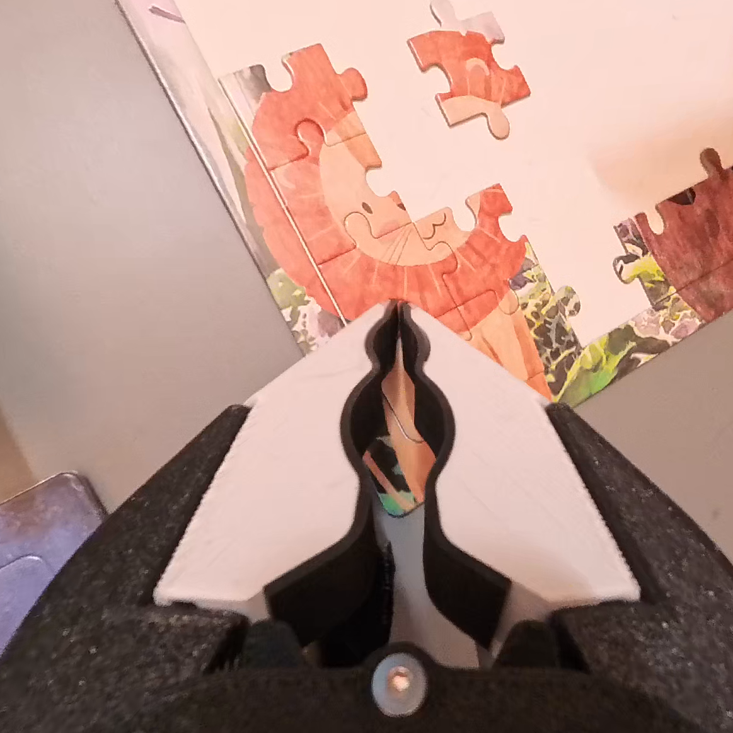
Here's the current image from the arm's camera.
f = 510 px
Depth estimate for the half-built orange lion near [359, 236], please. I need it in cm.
15.7 cm.
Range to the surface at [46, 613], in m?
0.066 m.
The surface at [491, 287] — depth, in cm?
16.4 cm.
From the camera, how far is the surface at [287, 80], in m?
0.157 m.
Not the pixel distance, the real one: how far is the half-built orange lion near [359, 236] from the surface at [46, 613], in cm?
12.2 cm.
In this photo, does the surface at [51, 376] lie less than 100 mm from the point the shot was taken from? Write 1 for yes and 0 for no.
0
